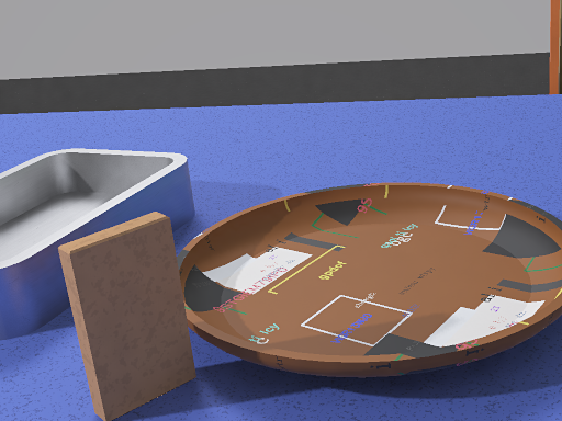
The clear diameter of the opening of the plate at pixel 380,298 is 17.1 cm.
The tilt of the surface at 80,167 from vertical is 0°.
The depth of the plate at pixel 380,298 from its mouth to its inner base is 1.5 cm.
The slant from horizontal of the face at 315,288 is 0°.
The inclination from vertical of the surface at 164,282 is 0°.
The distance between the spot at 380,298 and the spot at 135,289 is 11.3 cm.
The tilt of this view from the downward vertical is 69°.
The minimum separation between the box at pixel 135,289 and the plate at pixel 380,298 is 0.5 cm.
